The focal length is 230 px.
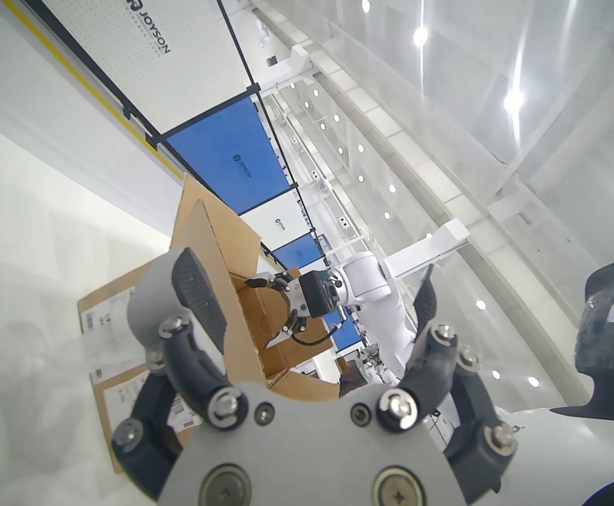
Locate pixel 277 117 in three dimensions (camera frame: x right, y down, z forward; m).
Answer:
(-1.468, -5.557, 9.229)

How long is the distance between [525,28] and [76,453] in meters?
7.192

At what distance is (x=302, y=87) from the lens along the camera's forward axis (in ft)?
30.128

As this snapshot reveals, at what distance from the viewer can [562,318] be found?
5.427m

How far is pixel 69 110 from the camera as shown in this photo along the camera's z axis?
127.2 cm

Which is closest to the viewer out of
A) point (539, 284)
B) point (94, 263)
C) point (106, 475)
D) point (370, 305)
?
point (106, 475)

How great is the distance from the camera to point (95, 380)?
273 mm

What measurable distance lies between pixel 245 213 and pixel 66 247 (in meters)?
3.246

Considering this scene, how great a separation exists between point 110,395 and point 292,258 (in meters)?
4.958

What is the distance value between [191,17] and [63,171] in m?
1.423

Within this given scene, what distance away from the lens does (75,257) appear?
0.334 metres

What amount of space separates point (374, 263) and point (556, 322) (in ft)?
26.349

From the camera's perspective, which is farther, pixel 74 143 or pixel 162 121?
pixel 162 121

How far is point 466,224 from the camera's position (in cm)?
743.0

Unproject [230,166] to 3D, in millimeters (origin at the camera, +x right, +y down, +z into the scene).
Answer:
(-997, -1031, 2698)

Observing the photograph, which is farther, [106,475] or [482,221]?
[482,221]

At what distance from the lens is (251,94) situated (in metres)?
2.130

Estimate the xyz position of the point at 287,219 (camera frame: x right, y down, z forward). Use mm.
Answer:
(-452, -580, 3939)

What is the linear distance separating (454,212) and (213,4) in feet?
26.217

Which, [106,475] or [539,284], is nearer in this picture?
[106,475]

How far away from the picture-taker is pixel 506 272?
623.9cm

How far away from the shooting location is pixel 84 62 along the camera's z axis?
1479 millimetres

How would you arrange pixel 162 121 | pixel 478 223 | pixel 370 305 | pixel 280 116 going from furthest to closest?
pixel 280 116, pixel 478 223, pixel 162 121, pixel 370 305
